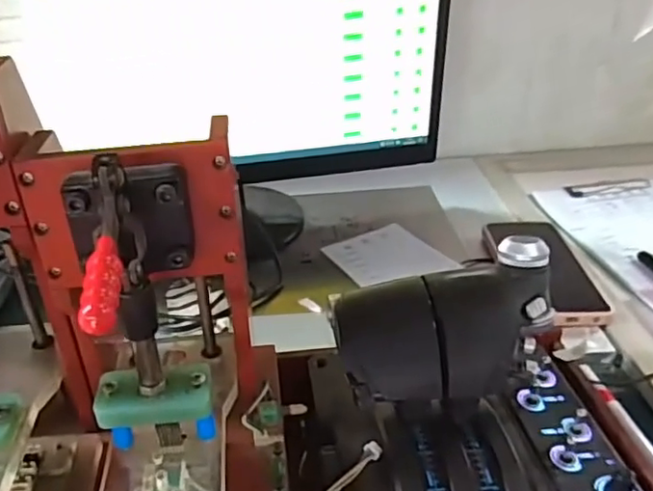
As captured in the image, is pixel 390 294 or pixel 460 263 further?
pixel 460 263

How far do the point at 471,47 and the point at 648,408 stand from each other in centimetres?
52.9

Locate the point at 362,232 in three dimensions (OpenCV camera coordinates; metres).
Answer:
(0.041, -0.015, 0.715)

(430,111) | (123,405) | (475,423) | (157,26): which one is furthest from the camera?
(430,111)

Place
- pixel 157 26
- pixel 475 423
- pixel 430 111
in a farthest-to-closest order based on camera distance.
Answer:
pixel 430 111 > pixel 157 26 > pixel 475 423

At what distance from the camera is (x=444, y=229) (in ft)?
2.345

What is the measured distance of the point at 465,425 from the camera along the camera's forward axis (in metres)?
0.396

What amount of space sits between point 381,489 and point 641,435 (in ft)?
0.751

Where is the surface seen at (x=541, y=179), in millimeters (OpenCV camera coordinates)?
(288, -89, 834)

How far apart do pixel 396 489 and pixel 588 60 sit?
2.313ft

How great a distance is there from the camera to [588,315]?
1.843 feet

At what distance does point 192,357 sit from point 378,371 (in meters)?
0.125

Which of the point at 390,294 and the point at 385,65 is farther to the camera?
the point at 385,65

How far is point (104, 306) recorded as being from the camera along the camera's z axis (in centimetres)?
20.8

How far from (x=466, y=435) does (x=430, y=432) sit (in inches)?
0.88

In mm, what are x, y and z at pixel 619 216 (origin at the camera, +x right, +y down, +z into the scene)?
(356, -36, 764)

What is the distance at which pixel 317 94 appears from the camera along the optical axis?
675 mm

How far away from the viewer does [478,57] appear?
2.788 feet

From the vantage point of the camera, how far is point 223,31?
0.634 metres

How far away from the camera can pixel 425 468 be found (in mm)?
369

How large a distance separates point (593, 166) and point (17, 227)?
2.601 ft

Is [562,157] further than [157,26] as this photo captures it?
Yes

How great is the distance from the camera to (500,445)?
0.387 m
